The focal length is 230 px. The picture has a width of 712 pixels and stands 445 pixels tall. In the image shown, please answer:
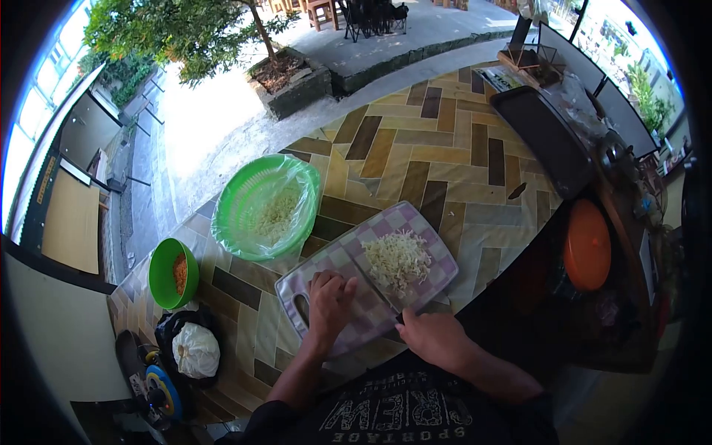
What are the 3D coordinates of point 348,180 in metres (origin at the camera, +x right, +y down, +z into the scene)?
(-0.014, -0.087, 0.557)

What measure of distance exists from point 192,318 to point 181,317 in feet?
0.121

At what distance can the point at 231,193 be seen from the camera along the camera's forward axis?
45.3 centimetres

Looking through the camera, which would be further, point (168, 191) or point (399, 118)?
point (168, 191)

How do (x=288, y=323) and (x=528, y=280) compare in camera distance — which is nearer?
(x=288, y=323)

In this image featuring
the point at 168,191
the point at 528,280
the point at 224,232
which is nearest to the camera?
the point at 224,232

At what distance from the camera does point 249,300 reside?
471 millimetres

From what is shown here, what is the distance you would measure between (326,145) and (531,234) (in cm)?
60.3

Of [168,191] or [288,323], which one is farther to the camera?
[168,191]

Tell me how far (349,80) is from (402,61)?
742mm

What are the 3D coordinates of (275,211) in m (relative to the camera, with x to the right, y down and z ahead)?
(-0.186, -0.011, 0.521)

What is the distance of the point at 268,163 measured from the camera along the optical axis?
0.456m

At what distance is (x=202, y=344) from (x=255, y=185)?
0.399 m

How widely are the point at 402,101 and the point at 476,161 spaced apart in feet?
0.964

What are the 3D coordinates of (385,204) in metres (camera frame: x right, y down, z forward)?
(0.072, -0.027, 0.523)

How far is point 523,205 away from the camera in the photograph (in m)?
0.481

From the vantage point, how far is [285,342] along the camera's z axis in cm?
42.2

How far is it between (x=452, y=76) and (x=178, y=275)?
1114 millimetres

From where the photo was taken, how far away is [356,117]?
0.632 metres

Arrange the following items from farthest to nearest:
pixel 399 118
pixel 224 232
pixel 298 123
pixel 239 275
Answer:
pixel 298 123, pixel 399 118, pixel 239 275, pixel 224 232

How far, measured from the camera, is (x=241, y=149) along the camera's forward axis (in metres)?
2.049

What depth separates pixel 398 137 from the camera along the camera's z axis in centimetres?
58.9

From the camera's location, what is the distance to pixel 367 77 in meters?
2.181
